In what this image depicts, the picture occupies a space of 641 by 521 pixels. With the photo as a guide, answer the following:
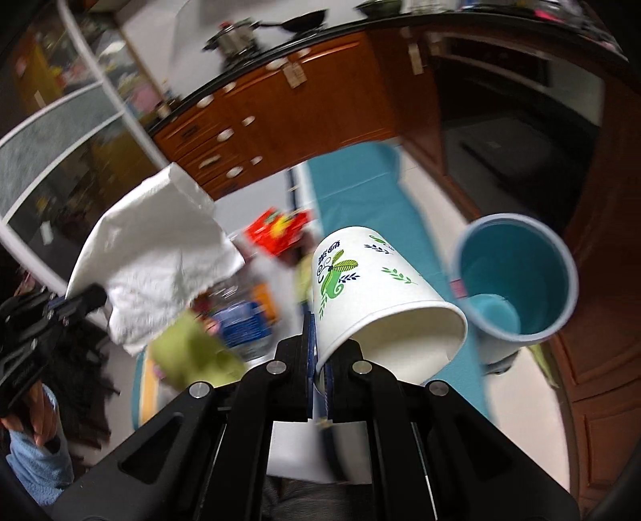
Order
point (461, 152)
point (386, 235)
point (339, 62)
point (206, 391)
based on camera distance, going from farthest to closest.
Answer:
point (339, 62)
point (461, 152)
point (386, 235)
point (206, 391)

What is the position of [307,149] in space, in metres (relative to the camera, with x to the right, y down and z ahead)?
(-0.055, -0.589, 1.240)

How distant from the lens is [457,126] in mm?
605

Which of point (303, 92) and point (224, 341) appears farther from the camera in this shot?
point (303, 92)

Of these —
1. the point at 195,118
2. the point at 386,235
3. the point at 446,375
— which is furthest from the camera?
the point at 195,118

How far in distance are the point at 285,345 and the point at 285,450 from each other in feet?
0.716

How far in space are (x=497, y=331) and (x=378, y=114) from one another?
48.40 inches

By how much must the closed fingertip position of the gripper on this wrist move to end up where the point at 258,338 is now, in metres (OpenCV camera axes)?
(-0.069, 0.054, 0.135)

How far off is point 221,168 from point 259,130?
0.306 metres

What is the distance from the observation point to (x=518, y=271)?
1.258 ft

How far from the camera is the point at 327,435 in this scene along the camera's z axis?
0.704 feet

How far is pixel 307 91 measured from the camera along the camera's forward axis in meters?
0.988

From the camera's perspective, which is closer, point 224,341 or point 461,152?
point 224,341

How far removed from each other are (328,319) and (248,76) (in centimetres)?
121.3

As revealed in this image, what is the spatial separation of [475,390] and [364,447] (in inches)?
4.98

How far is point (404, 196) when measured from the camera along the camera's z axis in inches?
14.91

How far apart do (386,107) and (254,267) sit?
45.70 inches

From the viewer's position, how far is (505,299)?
17.31 inches

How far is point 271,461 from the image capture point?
212 mm

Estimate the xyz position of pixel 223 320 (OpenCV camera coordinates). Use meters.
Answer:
(-0.108, 0.070, 0.261)

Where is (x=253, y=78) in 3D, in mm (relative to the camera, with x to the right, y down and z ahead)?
(-299, -837, 894)

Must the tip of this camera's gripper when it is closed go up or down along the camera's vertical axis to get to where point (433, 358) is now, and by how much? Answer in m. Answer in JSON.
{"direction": "down", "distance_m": 0.021}

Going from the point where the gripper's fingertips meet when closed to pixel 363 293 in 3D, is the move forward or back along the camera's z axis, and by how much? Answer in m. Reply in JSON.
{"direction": "back", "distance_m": 0.032}

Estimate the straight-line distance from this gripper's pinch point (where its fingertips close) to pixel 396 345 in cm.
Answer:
5.0

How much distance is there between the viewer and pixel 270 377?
0.243 ft

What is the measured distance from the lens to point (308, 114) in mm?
1082

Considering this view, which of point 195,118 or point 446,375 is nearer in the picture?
point 446,375
